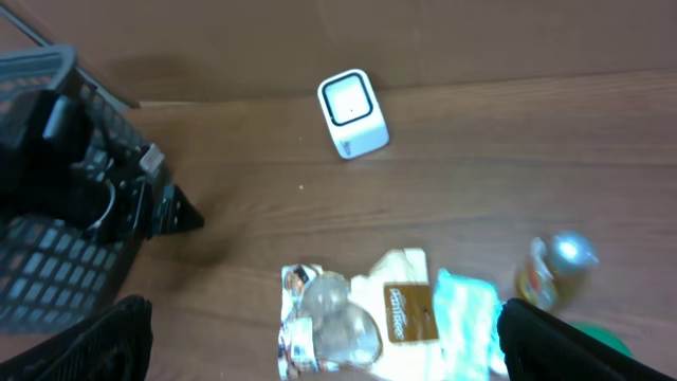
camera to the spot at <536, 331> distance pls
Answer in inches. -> The camera is 3.0 inches from the spot at <536, 331>.
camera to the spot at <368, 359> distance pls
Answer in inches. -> The camera is 16.2 inches from the spot at <368, 359>.
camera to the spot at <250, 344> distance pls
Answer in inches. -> The camera is 19.7 inches from the spot at <250, 344>.
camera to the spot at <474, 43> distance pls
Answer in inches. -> The camera is 21.1 inches from the spot at <474, 43>.
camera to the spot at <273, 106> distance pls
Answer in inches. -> The camera is 29.1 inches from the spot at <273, 106>.
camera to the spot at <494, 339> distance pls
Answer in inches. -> The camera is 15.6 inches from the spot at <494, 339>.
